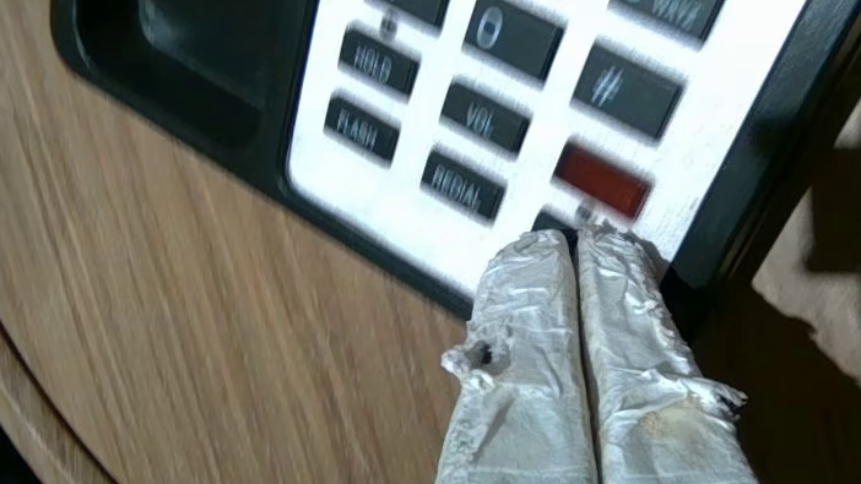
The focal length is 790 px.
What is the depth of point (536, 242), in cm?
12.2
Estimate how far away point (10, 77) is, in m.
0.233
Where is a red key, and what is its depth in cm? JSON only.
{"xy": [602, 180], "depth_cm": 12.4}
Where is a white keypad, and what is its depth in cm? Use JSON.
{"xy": [499, 43], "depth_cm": 12.5}
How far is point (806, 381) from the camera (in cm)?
15.3
